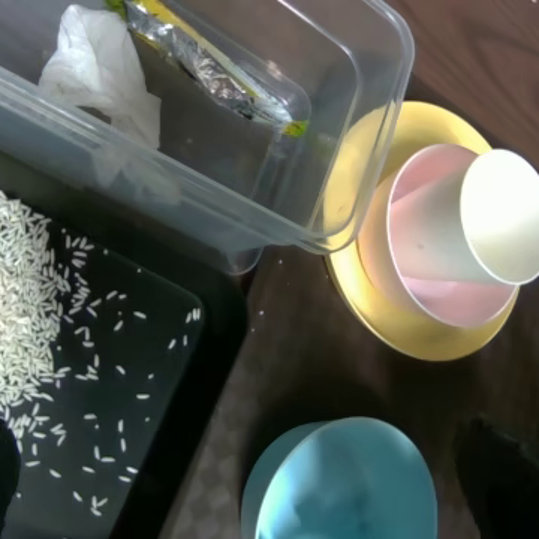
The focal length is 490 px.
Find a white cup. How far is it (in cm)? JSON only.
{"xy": [476, 219], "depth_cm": 27.5}
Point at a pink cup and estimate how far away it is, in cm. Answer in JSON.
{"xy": [463, 304], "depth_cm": 31.1}
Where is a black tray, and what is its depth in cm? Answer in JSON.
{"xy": [171, 285], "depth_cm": 28.5}
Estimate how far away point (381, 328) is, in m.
0.328
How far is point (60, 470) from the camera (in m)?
0.251
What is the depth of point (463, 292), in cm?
31.2
